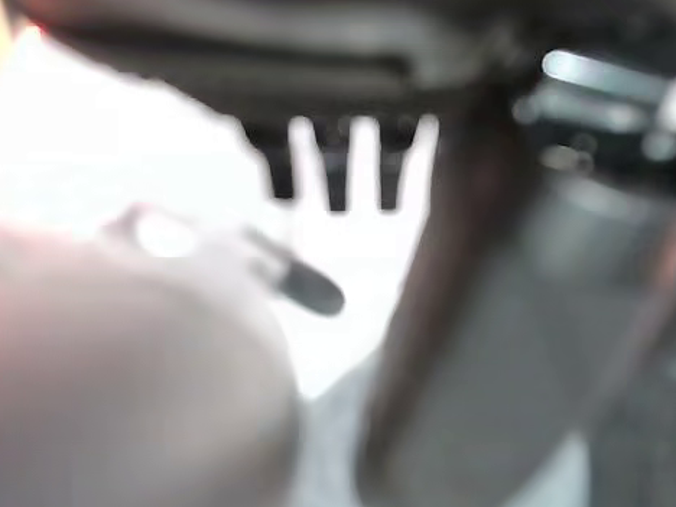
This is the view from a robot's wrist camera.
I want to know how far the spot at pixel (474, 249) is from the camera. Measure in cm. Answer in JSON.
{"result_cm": 5.7}
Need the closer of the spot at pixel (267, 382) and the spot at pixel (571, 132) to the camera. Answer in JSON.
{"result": "spot at pixel (571, 132)"}
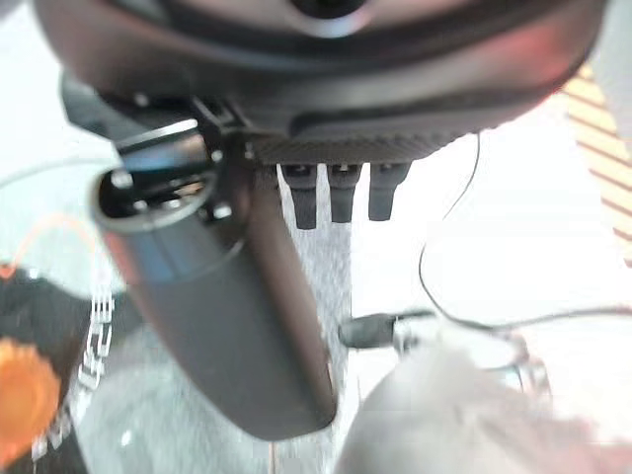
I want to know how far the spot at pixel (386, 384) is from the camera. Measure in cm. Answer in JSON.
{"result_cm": 18.4}
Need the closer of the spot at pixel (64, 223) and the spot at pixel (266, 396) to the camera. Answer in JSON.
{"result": "spot at pixel (266, 396)"}
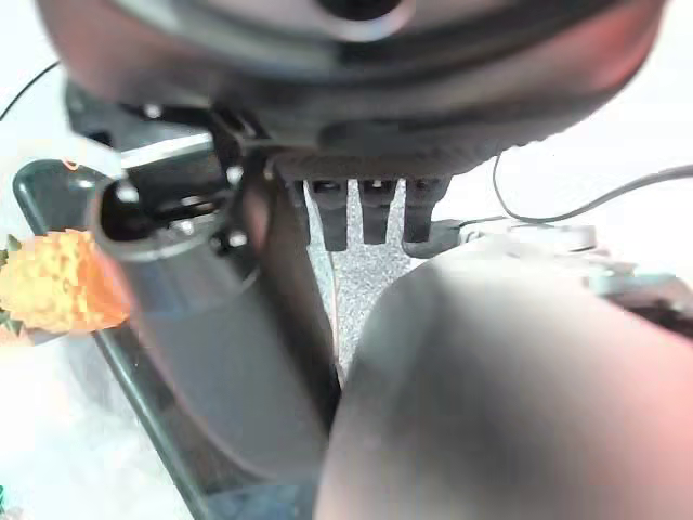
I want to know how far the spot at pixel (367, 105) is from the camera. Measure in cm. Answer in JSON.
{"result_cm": 4.4}
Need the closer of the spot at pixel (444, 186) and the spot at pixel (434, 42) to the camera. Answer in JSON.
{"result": "spot at pixel (434, 42)"}
